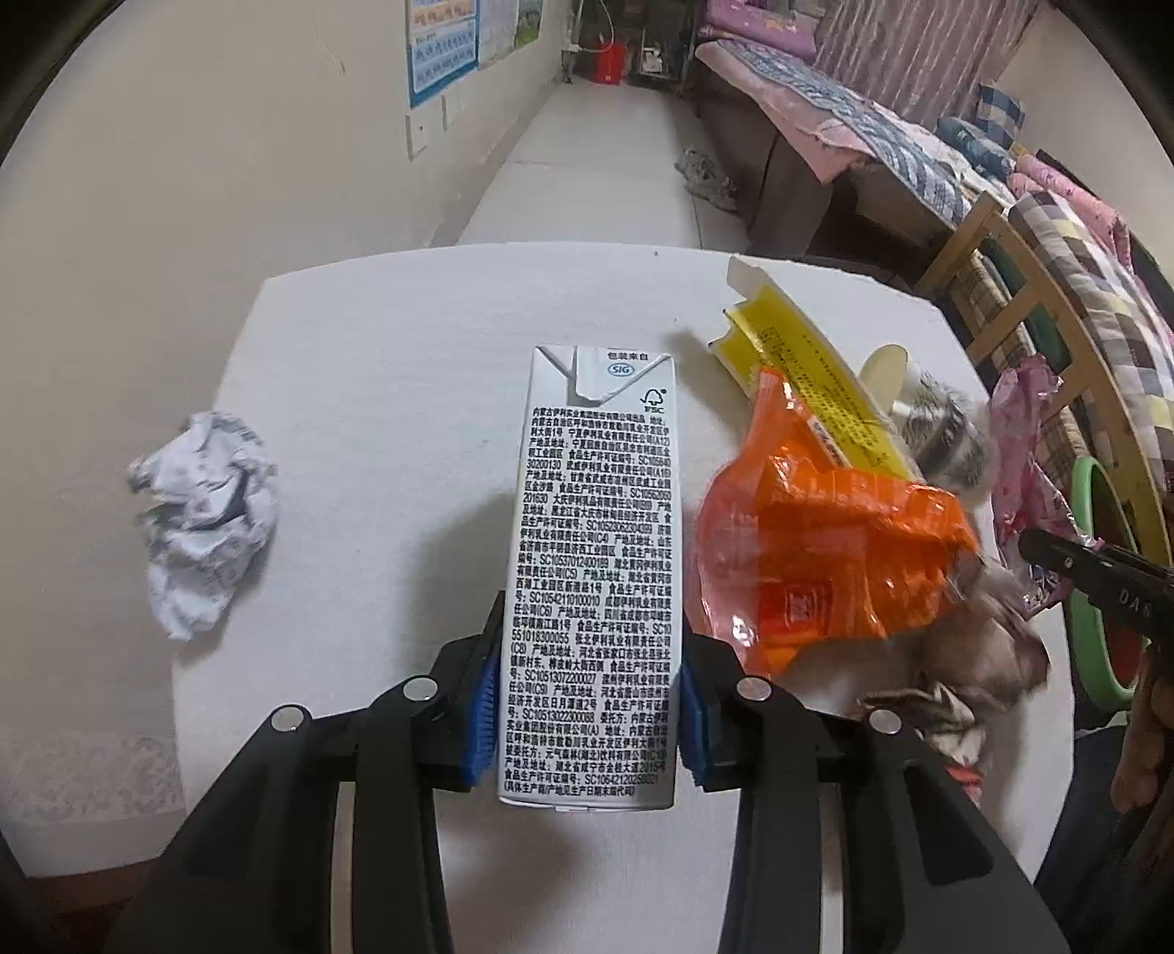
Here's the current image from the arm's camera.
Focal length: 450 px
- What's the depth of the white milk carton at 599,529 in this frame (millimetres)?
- 94 millimetres
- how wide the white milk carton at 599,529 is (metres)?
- 0.036 metres
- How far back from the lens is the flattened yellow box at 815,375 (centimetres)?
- 17.0 centimetres
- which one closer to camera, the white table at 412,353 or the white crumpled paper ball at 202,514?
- the white crumpled paper ball
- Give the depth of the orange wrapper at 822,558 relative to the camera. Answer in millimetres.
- 139 millimetres
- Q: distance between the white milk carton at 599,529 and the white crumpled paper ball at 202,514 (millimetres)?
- 130 millimetres
